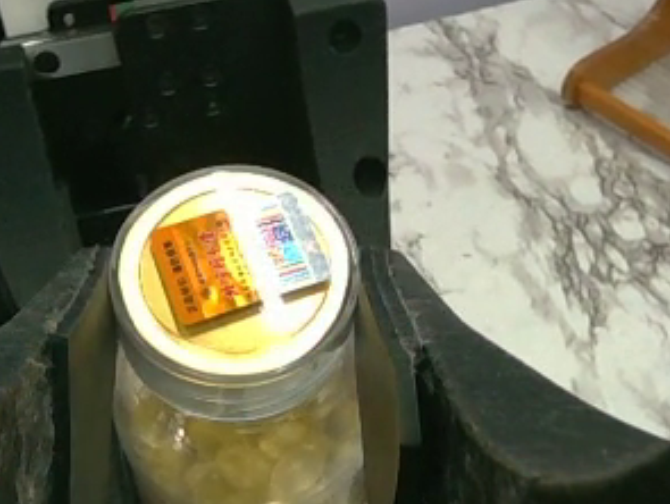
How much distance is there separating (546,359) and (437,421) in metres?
0.51

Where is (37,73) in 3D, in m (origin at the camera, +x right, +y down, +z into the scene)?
(-0.068, -0.040, 0.197)

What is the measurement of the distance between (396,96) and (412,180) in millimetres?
101

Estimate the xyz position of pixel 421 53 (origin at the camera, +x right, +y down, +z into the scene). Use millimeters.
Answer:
(76, -177, 786)

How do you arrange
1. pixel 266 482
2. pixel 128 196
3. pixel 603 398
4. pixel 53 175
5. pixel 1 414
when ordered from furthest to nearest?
pixel 603 398
pixel 128 196
pixel 53 175
pixel 266 482
pixel 1 414

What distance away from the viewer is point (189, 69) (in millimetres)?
205

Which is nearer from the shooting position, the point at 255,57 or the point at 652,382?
the point at 255,57

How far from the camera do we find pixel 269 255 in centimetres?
14.0

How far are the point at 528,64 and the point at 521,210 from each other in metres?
0.18

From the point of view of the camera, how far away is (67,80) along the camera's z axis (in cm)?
20.3

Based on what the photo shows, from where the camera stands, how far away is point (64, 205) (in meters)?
0.20

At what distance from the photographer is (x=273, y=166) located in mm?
226

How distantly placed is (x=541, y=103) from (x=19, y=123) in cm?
60.6

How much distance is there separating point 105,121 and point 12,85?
0.03 metres

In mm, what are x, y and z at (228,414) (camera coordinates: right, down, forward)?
(-16, 24, 138)

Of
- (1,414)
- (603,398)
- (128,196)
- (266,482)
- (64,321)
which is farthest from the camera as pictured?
(603,398)

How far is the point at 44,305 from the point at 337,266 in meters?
0.05

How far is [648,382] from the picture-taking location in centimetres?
55.7

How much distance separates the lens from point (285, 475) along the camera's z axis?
0.503 ft

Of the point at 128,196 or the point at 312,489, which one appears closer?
the point at 312,489

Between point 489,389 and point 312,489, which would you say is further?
point 312,489

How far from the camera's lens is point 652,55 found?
755 millimetres

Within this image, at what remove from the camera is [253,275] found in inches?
5.44
